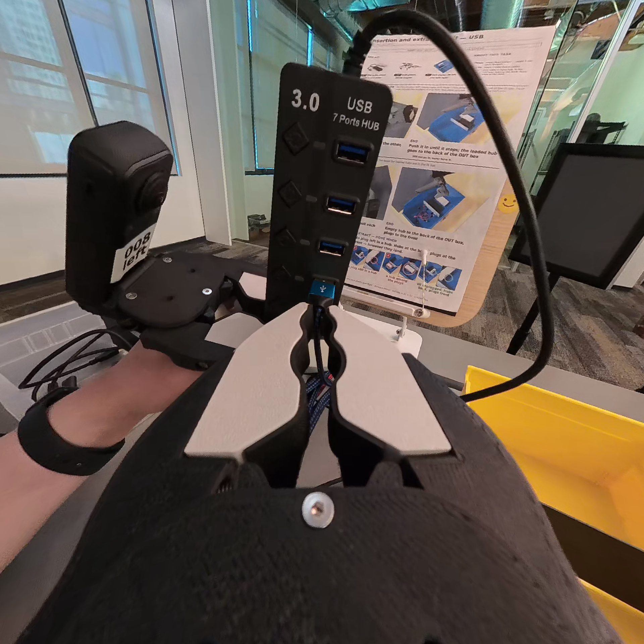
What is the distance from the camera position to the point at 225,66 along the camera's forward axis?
9.231 ft

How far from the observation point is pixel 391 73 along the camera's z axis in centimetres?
43.5

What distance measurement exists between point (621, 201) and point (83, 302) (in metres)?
1.010

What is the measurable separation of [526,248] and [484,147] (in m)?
0.599

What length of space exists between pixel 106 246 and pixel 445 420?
169mm

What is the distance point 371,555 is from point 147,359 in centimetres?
19.3

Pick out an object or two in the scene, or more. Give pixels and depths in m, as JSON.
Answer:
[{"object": "yellow bin", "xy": [557, 453], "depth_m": 0.350}, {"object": "blue usb plug", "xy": [322, 291], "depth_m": 0.143}]

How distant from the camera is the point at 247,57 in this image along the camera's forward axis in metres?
3.453

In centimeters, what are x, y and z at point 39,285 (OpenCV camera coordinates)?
(-223.9, -29.1, 213.8)

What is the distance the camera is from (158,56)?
2.546 m

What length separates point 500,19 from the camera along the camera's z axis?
3.566 metres

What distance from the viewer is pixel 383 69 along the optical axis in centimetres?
44.2

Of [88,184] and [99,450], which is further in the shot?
[99,450]

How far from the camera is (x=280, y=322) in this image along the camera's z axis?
11.2cm

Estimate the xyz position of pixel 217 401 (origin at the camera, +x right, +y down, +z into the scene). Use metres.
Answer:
(-0.030, 0.023, 0.077)

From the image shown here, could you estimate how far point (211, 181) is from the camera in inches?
123.41

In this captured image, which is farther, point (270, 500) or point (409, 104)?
point (409, 104)

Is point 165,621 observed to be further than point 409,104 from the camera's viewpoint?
No
